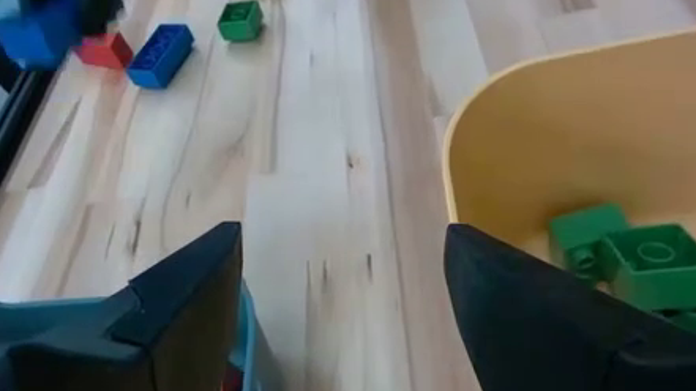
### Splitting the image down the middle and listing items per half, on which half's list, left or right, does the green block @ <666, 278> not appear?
left

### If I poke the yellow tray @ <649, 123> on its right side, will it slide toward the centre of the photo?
yes

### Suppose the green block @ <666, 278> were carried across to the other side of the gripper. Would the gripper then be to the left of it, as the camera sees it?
no

